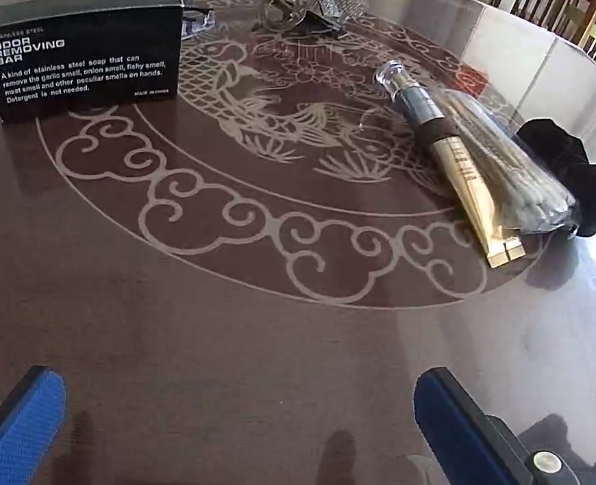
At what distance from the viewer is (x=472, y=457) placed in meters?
0.080

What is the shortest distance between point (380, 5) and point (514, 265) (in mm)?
340

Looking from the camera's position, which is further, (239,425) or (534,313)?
(534,313)

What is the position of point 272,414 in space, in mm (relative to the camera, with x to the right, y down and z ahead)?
(-8, 58, 135)

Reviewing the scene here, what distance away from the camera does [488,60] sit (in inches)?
15.53

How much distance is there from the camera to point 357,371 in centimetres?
15.2

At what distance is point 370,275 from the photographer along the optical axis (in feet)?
0.593

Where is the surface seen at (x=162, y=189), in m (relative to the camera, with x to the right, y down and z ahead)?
(-0.061, -0.024, 0.182)

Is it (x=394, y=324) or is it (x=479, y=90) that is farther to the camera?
(x=479, y=90)

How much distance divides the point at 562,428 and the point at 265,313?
0.501 ft

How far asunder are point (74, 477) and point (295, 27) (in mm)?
336

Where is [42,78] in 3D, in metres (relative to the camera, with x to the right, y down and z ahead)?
(-0.127, -0.086, 0.175)

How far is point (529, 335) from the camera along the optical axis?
184mm

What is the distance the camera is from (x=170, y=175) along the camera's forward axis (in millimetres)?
188

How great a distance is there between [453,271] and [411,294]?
0.103 feet

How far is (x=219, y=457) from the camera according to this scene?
0.122 m

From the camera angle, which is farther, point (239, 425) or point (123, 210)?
point (123, 210)

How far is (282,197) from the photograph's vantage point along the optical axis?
196 mm

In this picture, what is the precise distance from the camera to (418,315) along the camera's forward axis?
175 mm

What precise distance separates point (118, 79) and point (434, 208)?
18.1 cm

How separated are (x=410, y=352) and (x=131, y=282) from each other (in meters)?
0.114

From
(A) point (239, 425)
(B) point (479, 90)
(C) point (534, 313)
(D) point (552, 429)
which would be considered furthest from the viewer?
(B) point (479, 90)

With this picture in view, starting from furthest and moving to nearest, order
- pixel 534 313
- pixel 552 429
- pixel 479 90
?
pixel 479 90 → pixel 534 313 → pixel 552 429
